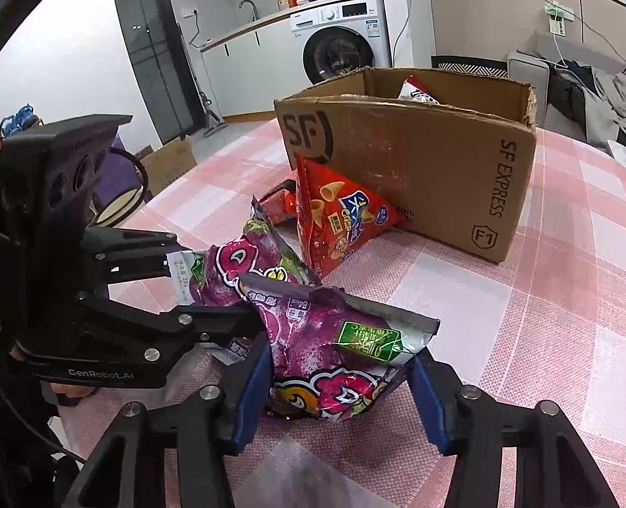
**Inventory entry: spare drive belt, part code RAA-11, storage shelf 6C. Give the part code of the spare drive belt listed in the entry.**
The part code of the spare drive belt is RAA-11.

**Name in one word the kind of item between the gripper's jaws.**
Bag

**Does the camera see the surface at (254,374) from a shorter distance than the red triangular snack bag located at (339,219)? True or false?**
True.

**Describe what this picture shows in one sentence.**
A black robotic gripper is at a purple snack bag on a pink and white checked tablecloth, with more snack bags and an open cardboard box nearby and a washing machine in the background.

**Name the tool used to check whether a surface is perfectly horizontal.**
A spirit level

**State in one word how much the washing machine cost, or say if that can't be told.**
Unknown

